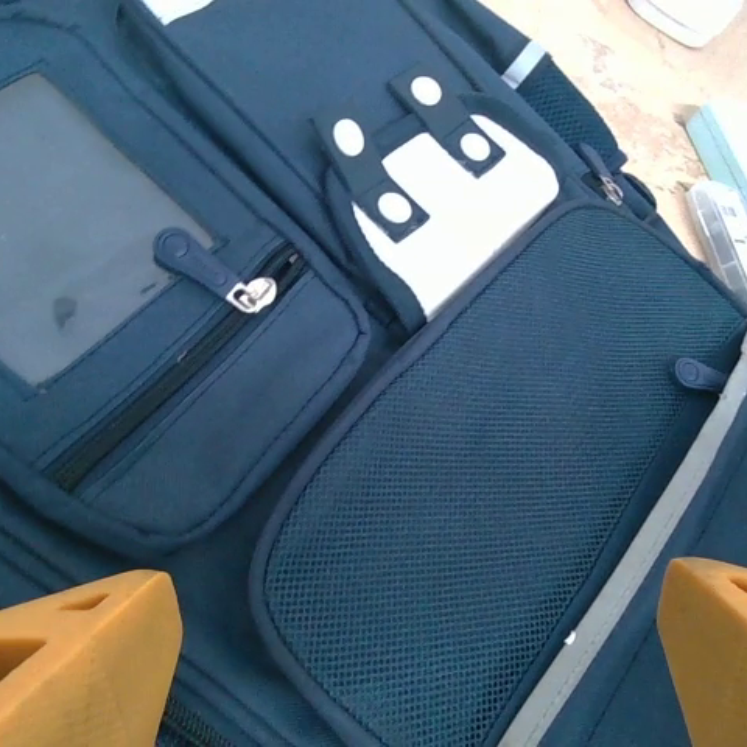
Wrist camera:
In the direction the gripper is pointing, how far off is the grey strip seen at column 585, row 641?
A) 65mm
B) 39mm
A
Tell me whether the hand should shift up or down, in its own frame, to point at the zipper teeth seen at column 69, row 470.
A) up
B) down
B
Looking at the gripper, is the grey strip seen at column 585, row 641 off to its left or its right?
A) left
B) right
B
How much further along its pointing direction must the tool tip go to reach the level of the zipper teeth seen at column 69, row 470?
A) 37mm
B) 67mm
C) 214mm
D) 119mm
B
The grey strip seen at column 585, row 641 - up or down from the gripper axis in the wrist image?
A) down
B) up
A
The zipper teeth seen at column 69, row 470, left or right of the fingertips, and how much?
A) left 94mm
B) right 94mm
A
